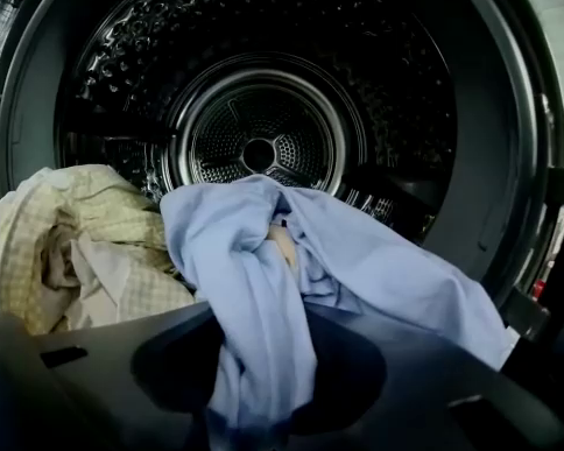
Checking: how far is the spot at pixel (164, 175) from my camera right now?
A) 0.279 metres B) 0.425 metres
B) 0.425 metres
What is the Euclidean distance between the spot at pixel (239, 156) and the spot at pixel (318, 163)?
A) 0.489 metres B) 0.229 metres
B) 0.229 metres
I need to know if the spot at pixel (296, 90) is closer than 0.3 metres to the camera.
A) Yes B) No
B) No
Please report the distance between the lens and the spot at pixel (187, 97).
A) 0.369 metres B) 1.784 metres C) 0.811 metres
A) 0.369 metres
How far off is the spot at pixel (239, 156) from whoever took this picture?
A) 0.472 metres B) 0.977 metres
A) 0.472 metres
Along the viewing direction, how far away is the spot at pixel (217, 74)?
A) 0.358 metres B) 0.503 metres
A) 0.358 metres
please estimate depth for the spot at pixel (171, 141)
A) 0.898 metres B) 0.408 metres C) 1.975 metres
B) 0.408 metres
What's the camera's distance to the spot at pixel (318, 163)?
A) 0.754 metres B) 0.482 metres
B) 0.482 metres
